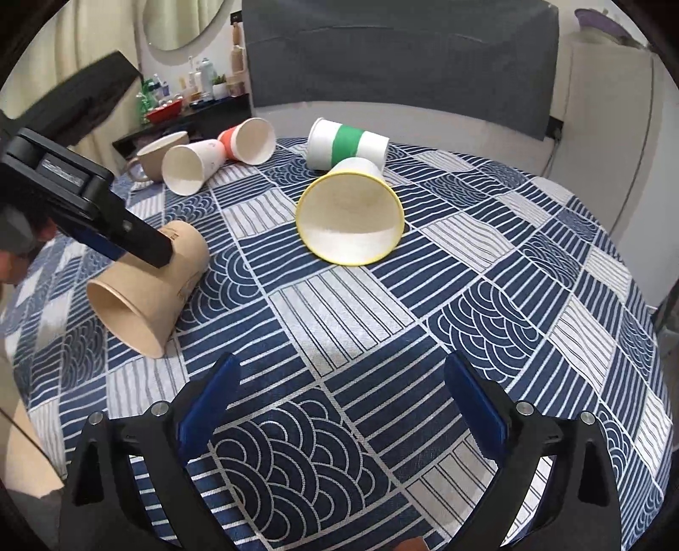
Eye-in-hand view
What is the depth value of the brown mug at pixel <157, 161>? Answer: 320 mm
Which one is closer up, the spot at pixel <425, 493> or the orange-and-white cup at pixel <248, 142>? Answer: the spot at pixel <425, 493>
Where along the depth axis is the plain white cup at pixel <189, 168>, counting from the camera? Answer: 298 mm
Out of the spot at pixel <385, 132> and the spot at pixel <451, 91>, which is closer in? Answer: the spot at pixel <451, 91>
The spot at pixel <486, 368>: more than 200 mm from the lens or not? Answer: no
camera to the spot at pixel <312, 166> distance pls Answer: 306 mm
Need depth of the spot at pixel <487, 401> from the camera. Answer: 71 mm
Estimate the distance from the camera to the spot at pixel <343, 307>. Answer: 176 mm
